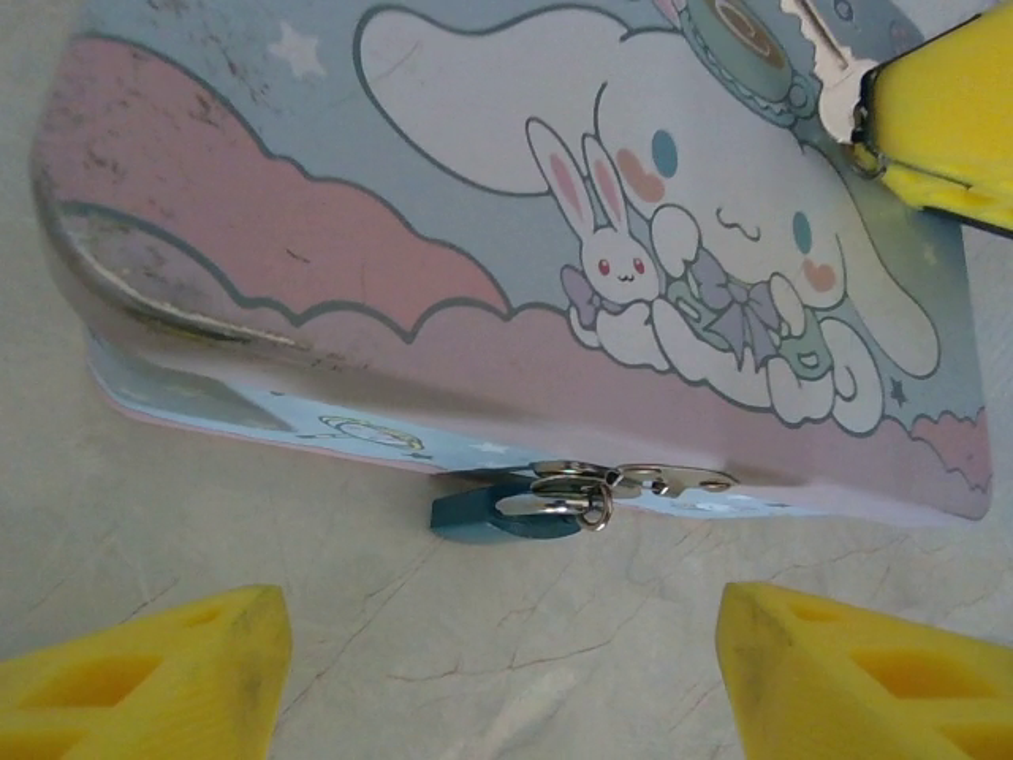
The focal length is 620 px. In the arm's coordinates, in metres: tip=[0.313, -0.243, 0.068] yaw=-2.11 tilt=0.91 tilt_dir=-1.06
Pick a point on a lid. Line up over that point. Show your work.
Lid: at (475, 238)
Spot straight below the gripper: (378, 604)
Error right in the image ~ -0.021 m (as if seen from straight overhead; perspective puts the point's pixel right of the landing spot)
Error up in the image ~ 0.043 m
Image right, in the arm's axes = (cos(yaw), sin(yaw)) = (cos(-2.11), sin(-2.11)) = (-0.513, -0.858)
Image up, in the arm's axes = (-sin(yaw), cos(yaw)) = (0.858, -0.513)
Move = error right * image right + error up * image up = -0.021 * (-0.513, -0.858) + 0.043 * (0.858, -0.513) = (0.048, -0.004) m
Goal = tip + move = (0.313, -0.243) + (0.048, -0.004) = (0.361, -0.247) m
Length of the move = sqrt(0.048**2 + (-0.004)**2) = 0.048 m
Lined up already (within 0.02 m)? 0.048 >= 0.02, so no
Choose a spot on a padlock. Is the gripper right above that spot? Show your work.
Padlock: at (483, 513)
Spot straight below the gripper: (378, 604)
Error right in the image ~ 0.012 m
Error up in the image ~ 0.017 m
Image right, in the arm's axes = (cos(yaw), sin(yaw)) = (cos(-2.11), sin(-2.11)) = (-0.513, -0.858)
Image up, in the arm's axes = (-sin(yaw), cos(yaw)) = (0.858, -0.513)
Move = error right * image right + error up * image up = 0.012 * (-0.513, -0.858) + 0.017 * (0.858, -0.513) = (0.008, -0.019) m
Goal = tip + move = (0.313, -0.243) + (0.008, -0.019) = (0.321, -0.262) m
Length of the move = sqrt(0.008**2 + (-0.019)**2) = 0.021 m
Lined up (within 0.02 m)? 0.021 >= 0.02, so no
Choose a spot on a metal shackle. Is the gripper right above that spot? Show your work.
Metal shackle: at (570, 499)
Spot straight below the gripper: (378, 604)
Error right in the image ~ 0.018 m
Error up in the image ~ 0.019 m
Image right, in the arm's axes = (cos(yaw), sin(yaw)) = (cos(-2.11), sin(-2.11)) = (-0.513, -0.858)
Image up, in the arm's axes = (-sin(yaw), cos(yaw)) = (0.858, -0.513)
Move = error right * image right + error up * image up = 0.018 * (-0.513, -0.858) + 0.019 * (0.858, -0.513) = (0.007, -0.025) m
Goal = tip + move = (0.313, -0.243) + (0.007, -0.025) = (0.320, -0.268) m
Length of the move = sqrt(0.007**2 + (-0.025)**2) = 0.026 m
Lined up (within 0.02 m)? 0.026 >= 0.02, so no
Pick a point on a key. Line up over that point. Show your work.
Key: at (839, 87)
Spot straight below the gripper: (378, 604)
Error right in the image ~ 0.047 m
Error up in the image ~ 0.089 m
Image right, in the arm's axes = (cos(yaw), sin(yaw)) = (cos(-2.11), sin(-2.11)) = (-0.513, -0.858)
Image up, in the arm's axes = (-sin(yaw), cos(yaw)) = (0.858, -0.513)
Move = error right * image right + error up * image up = 0.047 * (-0.513, -0.858) + 0.089 * (0.858, -0.513) = (0.052, -0.086) m
Goal = tip + move = (0.313, -0.243) + (0.052, -0.086) = (0.365, -0.329) m
Length of the move = sqrt(0.052**2 + (-0.086)**2) = 0.100 m
Lined up already (within 0.02 m)? 0.100 >= 0.02, so no
